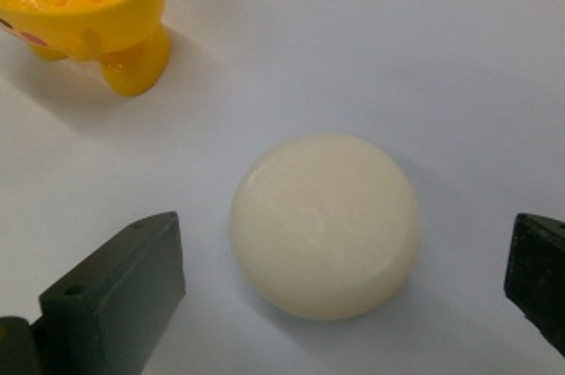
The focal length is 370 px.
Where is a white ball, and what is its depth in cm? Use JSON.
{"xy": [325, 224], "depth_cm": 12.4}
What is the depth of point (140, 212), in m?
0.17
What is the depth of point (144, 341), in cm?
7.7
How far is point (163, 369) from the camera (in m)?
0.14
